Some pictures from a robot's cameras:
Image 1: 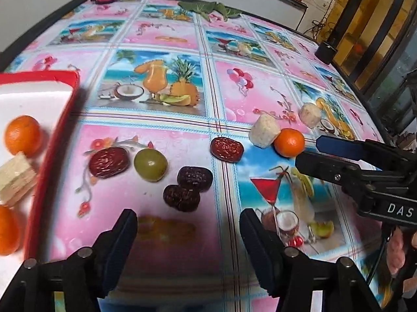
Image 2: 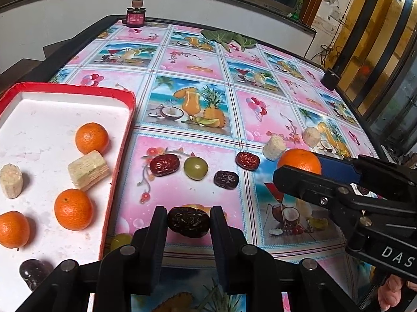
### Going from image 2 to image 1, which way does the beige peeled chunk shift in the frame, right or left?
Right.

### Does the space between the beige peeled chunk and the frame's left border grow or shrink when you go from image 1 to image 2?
Shrink.

